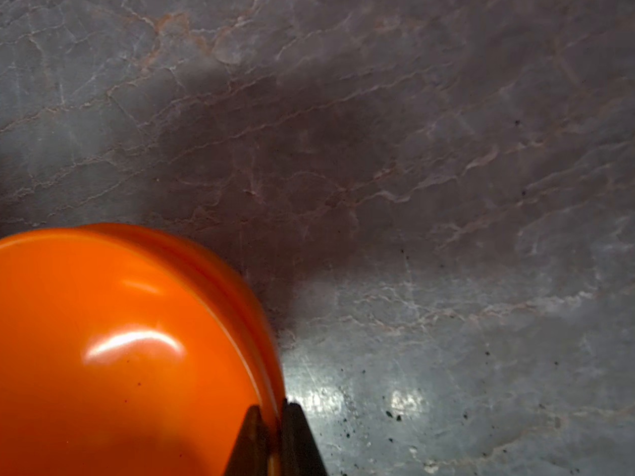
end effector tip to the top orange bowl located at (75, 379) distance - 7.6cm.
